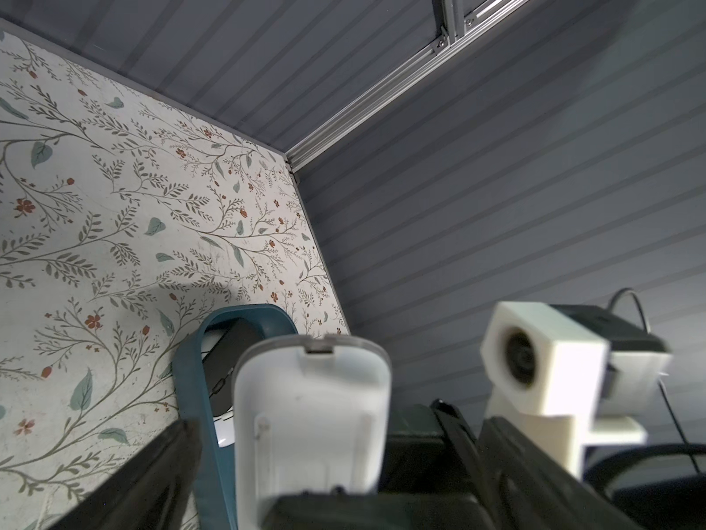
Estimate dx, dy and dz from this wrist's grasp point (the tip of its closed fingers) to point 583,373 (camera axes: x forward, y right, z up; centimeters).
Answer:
(1.0, 8.3, 1.6)

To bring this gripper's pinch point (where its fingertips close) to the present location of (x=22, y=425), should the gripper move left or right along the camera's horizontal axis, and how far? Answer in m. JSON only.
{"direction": "left", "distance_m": 0.238}

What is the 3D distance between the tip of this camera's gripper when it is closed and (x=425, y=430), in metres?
0.065

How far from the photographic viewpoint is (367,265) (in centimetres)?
75.5

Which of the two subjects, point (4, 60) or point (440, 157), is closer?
point (4, 60)

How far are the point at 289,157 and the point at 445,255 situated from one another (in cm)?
47.1

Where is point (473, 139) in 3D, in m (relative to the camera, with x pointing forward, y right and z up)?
(0.650, 0.254, 0.251)

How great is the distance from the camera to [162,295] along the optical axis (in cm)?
33.3

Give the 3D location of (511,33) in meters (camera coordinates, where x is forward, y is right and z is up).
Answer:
(0.618, 0.318, 0.437)

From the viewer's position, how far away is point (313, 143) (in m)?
0.779

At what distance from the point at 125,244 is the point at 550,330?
0.387 meters

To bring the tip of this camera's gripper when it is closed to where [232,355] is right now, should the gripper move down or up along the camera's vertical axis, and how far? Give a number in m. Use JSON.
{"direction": "down", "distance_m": 0.044}

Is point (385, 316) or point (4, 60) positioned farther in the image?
point (385, 316)

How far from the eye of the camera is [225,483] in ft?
0.818

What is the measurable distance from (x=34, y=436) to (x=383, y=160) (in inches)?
27.76

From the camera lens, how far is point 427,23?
0.599m

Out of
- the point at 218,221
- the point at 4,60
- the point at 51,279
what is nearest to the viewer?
the point at 51,279

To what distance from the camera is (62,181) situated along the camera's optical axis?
0.931ft

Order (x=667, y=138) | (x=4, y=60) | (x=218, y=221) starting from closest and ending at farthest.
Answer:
(x=4, y=60) < (x=218, y=221) < (x=667, y=138)

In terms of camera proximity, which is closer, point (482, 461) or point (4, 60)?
point (482, 461)

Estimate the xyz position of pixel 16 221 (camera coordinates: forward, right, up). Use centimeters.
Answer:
(24.1, -29.5, 3.6)

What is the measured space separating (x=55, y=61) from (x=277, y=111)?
377mm

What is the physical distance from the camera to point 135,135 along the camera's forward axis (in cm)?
37.9

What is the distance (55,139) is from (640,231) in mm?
859

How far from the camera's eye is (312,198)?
0.810 metres

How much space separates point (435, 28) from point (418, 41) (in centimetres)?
3.6

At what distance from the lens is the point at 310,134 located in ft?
2.510
